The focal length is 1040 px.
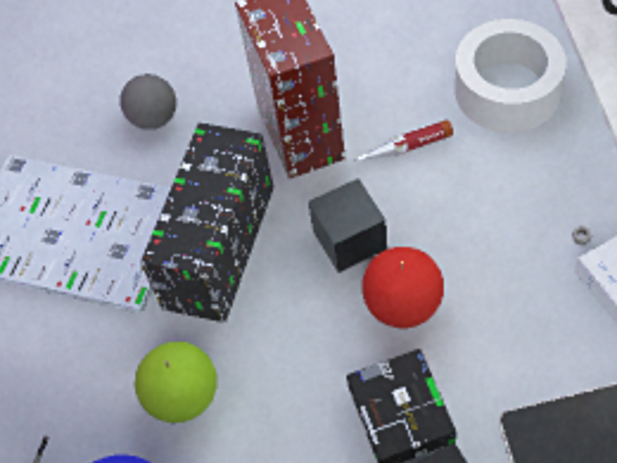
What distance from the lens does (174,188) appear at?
0.948 metres

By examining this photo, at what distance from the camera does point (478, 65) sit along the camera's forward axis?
1088mm

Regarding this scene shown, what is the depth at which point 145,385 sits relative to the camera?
88.4cm

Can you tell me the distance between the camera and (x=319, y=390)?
0.928m

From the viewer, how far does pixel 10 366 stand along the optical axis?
0.972 meters

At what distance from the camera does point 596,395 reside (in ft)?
2.921
